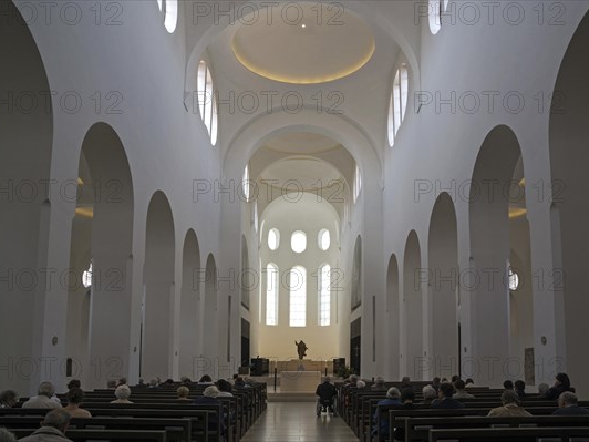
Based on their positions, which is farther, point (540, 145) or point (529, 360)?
point (529, 360)

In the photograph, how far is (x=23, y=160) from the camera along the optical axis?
863 cm

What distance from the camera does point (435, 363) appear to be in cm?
1556

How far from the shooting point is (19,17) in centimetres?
778

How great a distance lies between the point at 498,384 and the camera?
479 inches

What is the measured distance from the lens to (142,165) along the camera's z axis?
13192 millimetres

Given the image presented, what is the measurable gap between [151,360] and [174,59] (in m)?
7.01

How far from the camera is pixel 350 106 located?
23.8m

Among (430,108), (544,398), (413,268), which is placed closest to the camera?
(544,398)

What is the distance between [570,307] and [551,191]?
1465mm

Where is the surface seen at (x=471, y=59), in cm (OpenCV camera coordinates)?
(323, -295, 1269)

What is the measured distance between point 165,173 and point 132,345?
4.26 m

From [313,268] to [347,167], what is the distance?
471 inches

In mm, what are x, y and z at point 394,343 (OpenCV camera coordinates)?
(3150, 3863, 21861)

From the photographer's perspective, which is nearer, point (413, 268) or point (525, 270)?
point (413, 268)

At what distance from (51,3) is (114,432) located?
19.3 feet

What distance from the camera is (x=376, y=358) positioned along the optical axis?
23.2 meters

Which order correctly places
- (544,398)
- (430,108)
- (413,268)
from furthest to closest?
(413,268), (430,108), (544,398)

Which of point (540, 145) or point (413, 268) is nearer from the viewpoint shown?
point (540, 145)

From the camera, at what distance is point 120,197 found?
12.5 meters

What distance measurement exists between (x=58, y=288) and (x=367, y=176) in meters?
16.9

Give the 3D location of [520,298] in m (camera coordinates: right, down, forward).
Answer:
(8.56, 2.93, 26.25)

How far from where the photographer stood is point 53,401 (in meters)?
7.07
